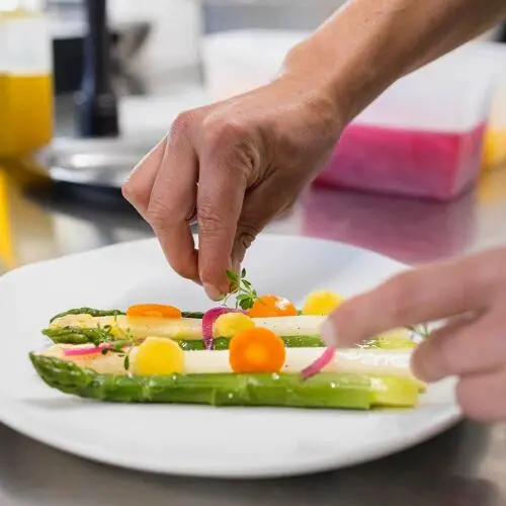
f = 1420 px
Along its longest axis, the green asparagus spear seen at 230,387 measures 6 inches.
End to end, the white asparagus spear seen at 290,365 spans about 6 inches.
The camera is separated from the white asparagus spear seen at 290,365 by 24 inches.
